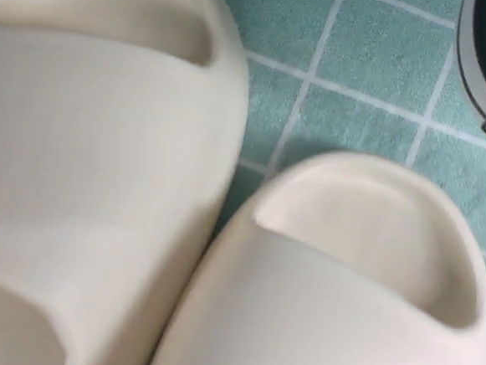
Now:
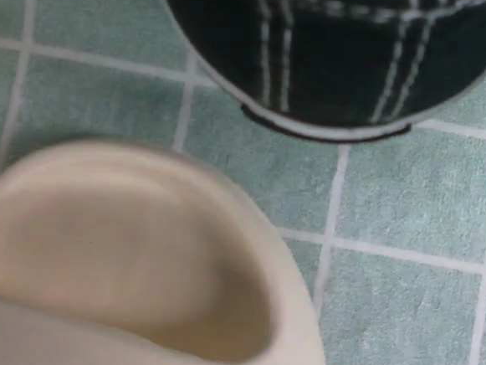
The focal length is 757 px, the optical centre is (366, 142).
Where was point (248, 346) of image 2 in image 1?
[459, 320]
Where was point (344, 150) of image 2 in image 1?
out of view
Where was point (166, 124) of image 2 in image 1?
[400, 152]
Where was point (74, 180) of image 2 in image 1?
[343, 179]
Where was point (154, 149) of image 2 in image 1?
[405, 167]
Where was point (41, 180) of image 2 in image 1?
[321, 174]
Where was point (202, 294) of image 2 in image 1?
[419, 281]
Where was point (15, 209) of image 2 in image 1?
[299, 192]
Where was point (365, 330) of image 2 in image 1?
out of view
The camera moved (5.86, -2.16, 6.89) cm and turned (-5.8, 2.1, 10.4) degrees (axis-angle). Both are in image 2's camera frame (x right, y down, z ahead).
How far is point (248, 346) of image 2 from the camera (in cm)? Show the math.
In image 1: (459, 320)
Lens distortion: small
Without the rotation = (459, 320) rotated by (5.8, -2.1, -10.4) degrees = (453, 224)
Shift in x = 453 - 248 = 205 px
Pixels from centre = 453 - 366 = 87 px
Depth = (focal length × move right - pixels from centre × move ahead) / shift = (757 × 5.86 - 87 × 6.89) / 205 = (4436.02 - 599.43) / 205 = 3836.59 / 205 = 18.7 cm
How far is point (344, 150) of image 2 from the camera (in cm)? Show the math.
In image 1: out of view, so can't triangulate
Depth by eye ≈ 22.2 cm
